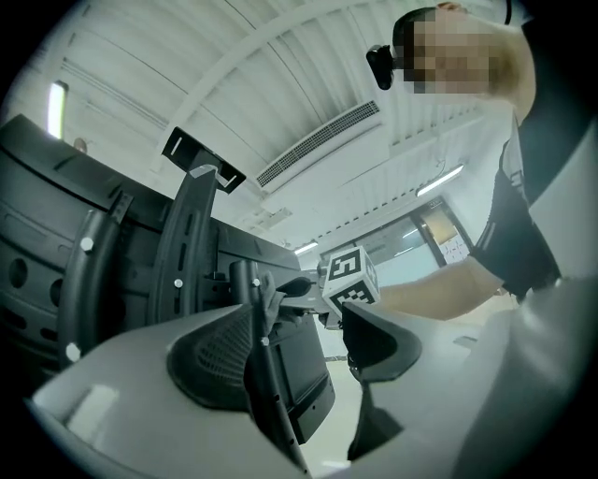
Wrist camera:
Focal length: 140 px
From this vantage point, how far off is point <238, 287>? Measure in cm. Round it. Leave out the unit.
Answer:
21
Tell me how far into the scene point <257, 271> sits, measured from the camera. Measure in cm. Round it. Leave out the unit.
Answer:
24
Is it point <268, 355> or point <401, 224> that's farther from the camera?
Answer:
point <401, 224>
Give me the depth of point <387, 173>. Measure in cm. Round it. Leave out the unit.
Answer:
209
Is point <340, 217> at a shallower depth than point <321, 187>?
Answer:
No.
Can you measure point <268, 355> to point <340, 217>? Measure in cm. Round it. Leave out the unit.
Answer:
311
